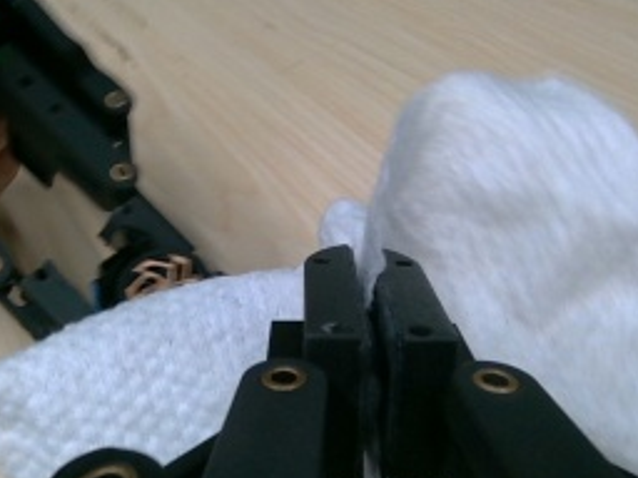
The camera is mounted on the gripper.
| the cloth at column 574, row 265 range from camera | 14.2 centimeters |
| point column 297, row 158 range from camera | 25.1 centimeters |
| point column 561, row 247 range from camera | 14.4 centimeters |
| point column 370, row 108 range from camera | 27.3 centimeters |
